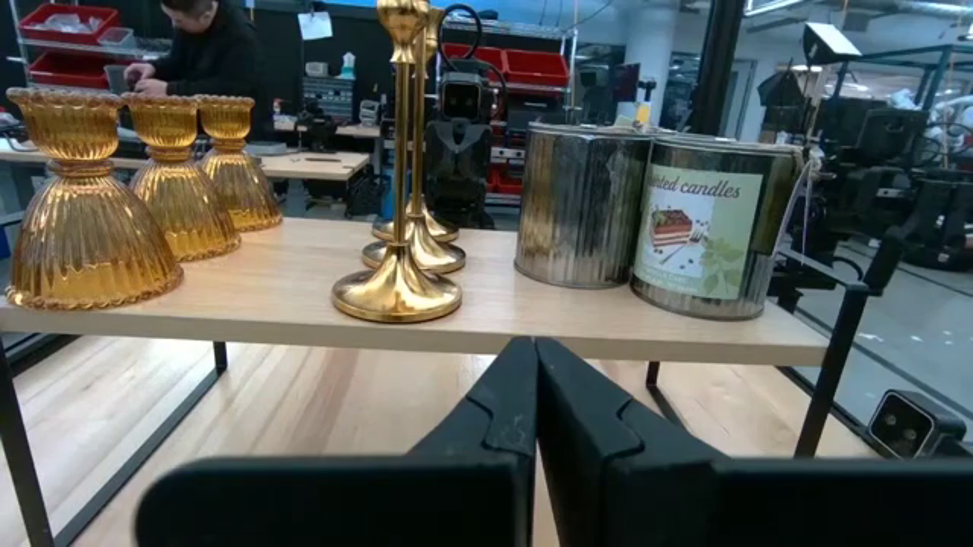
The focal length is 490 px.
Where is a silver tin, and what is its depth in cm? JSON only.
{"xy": [586, 160], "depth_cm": 27.4}
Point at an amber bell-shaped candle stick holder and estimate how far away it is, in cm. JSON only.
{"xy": [93, 256], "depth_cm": 21.9}
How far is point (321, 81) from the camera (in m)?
4.492
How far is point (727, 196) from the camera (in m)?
0.242
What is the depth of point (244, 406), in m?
0.394
